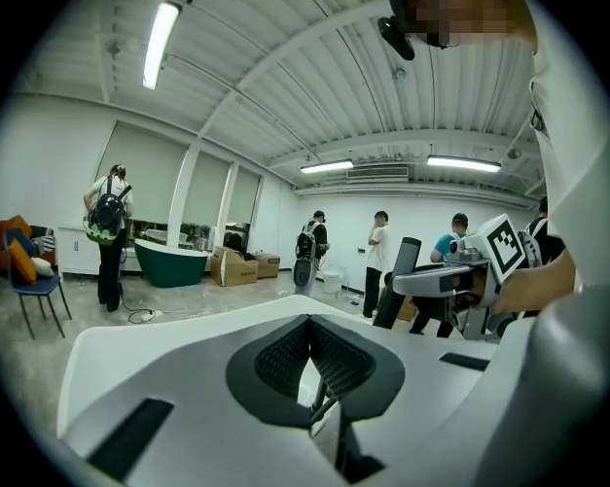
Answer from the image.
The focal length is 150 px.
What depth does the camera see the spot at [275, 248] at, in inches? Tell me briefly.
Measured from the camera, the spot at [275, 248] is 160.9 in away.
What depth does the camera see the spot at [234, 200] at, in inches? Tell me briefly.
Measured from the camera, the spot at [234, 200] is 122.8 in away.
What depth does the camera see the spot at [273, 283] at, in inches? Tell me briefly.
Measured from the camera, the spot at [273, 283] is 121.1 in away.
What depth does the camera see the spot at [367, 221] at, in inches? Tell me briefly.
Measured from the camera, the spot at [367, 221] is 132.8 in away.
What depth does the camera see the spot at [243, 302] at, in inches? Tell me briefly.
Measured from the camera, the spot at [243, 302] is 78.6 in away.
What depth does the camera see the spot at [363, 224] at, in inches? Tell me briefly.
Measured from the camera, the spot at [363, 224] is 134.6 in away.
